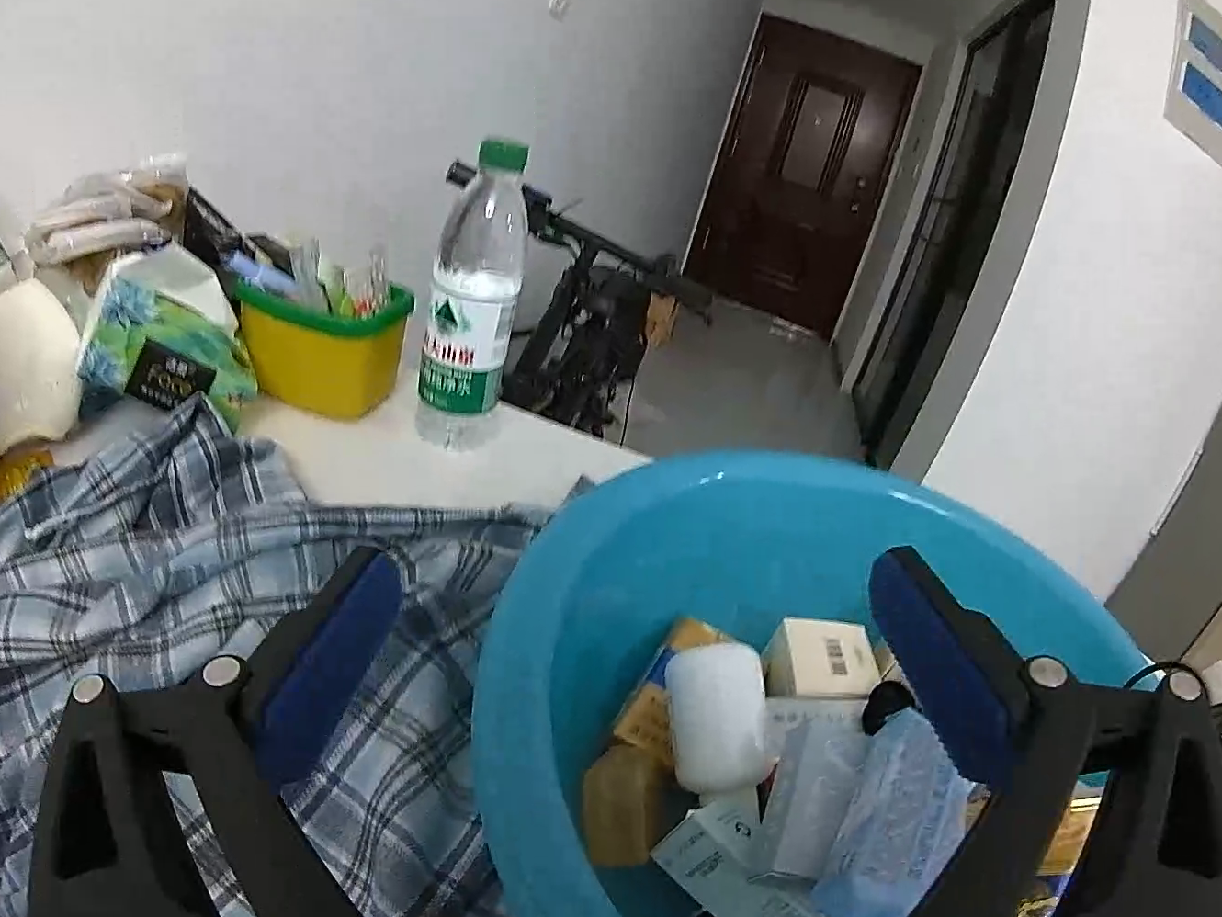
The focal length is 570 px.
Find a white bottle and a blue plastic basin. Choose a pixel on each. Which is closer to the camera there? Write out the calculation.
White bottle: at (480, 248), depth ≈ 36.0 cm
Blue plastic basin: at (736, 543), depth ≈ 29.6 cm
Depths: 29.6 < 36.0
Closer to the camera: blue plastic basin
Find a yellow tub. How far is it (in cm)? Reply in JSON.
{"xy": [327, 365], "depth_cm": 37.7}
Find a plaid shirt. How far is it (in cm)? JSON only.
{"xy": [179, 514], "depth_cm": 24.7}
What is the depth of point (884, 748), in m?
0.134
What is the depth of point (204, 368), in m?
0.299
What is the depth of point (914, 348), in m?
2.348
